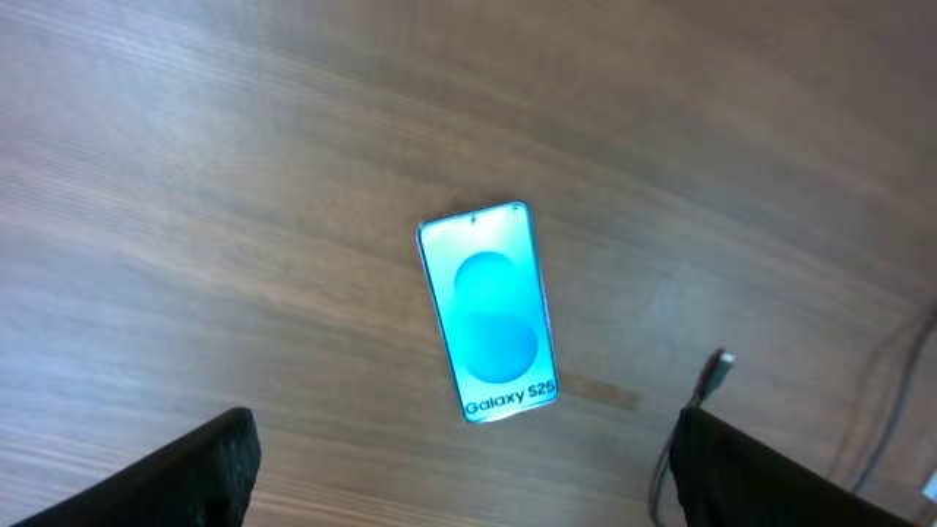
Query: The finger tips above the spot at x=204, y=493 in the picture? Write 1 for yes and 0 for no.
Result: 1
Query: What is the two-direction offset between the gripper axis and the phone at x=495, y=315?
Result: right: 0.017 m / down: 0.091 m
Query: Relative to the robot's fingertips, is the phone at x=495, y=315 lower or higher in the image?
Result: higher
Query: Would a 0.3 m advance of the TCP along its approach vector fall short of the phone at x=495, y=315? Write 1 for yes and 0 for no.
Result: 0
